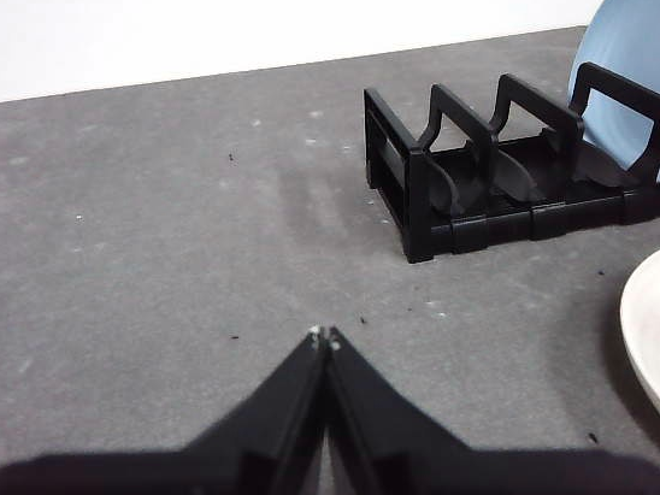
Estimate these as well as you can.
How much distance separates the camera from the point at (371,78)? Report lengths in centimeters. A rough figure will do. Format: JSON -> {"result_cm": 67}
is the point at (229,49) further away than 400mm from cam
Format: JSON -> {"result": true}
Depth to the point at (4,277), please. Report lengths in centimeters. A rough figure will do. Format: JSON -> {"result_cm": 37}
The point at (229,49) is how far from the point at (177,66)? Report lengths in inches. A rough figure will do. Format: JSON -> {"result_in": 3}
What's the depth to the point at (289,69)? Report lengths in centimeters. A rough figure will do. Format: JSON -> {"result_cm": 73}
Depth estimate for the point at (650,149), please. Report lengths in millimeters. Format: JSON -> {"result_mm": 359}
